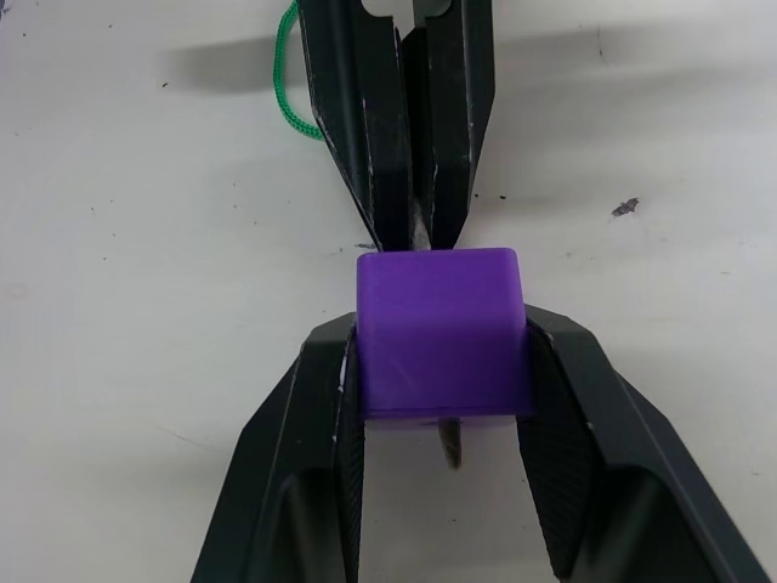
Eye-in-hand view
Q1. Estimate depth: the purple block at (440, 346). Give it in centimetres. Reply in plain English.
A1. The purple block at (440, 346) appears at a camera distance of 7.8 cm.

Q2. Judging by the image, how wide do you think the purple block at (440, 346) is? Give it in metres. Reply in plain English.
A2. To grasp the purple block at (440, 346), the gripper must open about 0.029 m.

